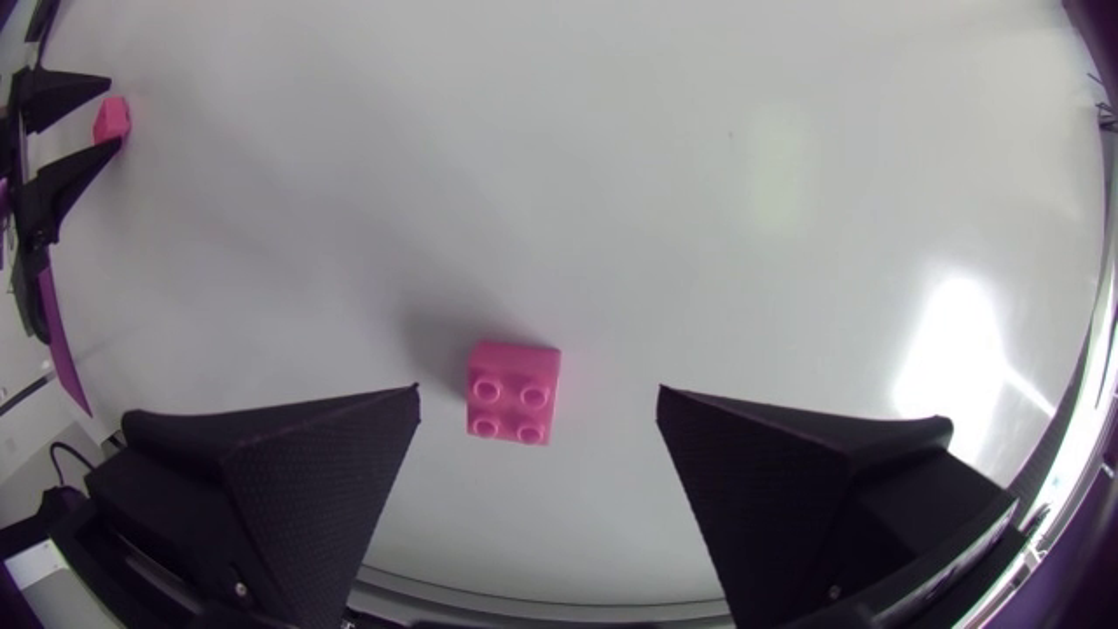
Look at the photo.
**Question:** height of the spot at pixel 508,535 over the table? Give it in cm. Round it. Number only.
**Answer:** 0

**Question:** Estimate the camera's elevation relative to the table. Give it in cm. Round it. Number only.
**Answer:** 14

